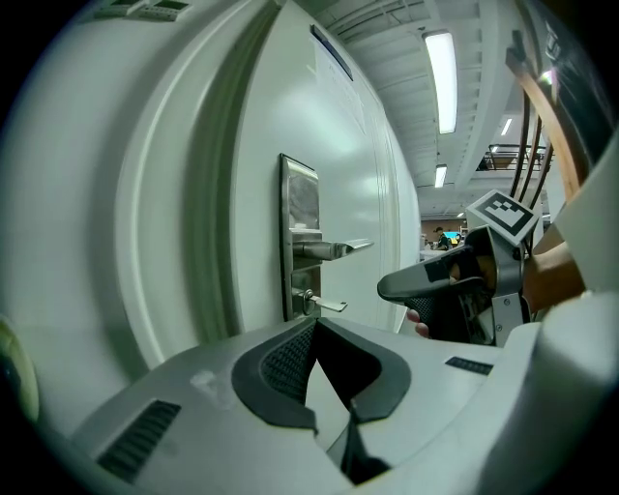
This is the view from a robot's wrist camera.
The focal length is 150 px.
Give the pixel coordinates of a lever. (329, 250)
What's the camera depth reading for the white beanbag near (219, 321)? Not in this picture
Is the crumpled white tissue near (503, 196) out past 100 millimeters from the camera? No crumpled white tissue visible
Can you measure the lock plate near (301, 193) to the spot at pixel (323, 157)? About 116 millimeters
